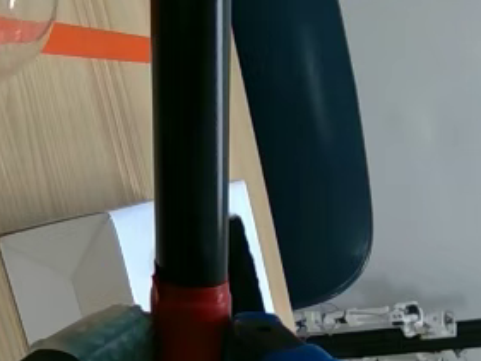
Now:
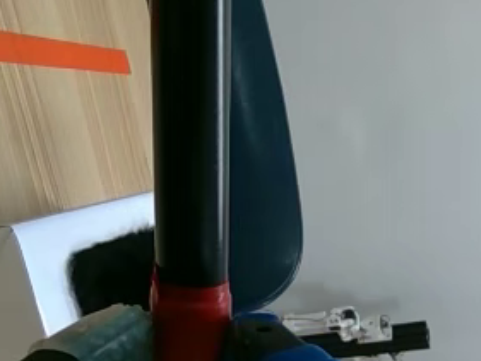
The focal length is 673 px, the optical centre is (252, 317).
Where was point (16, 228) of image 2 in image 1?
[112, 214]
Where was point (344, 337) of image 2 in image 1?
[408, 333]
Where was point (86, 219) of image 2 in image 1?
hidden
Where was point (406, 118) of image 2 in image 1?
[477, 111]
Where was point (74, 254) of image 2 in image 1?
hidden
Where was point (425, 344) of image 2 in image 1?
out of view
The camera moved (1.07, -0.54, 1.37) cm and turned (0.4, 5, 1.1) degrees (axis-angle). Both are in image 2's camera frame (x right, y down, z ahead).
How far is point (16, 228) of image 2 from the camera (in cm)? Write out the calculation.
Same point in image 1: (112, 214)
Lens distortion: small
With the camera's turn undone = (112, 214) rotated by (-0.4, -5, -1.1) degrees = (48, 220)
Parallax in x = 48 − 16 = 32 px
Pixels from centre = 48 − 252 = -204 px
Depth = (focal length × move right − pixels from centre × move ahead) ÷ parallax = (673 × 1.07 − (-204) × 1.37) ÷ 32 = (720.11 − (-279.48)) ÷ 32 = 999.59 ÷ 32 = 31.2 cm
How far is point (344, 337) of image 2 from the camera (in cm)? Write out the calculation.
Same point in image 1: (408, 333)
Lens distortion: small
With the camera's turn undone = (408, 333) rotated by (-0.4, -5, -1.1) degrees = (348, 335)
Parallax in x = 348 − 344 = 4 px, too small to triangulate
Depth by eye ≈ 192.9 cm
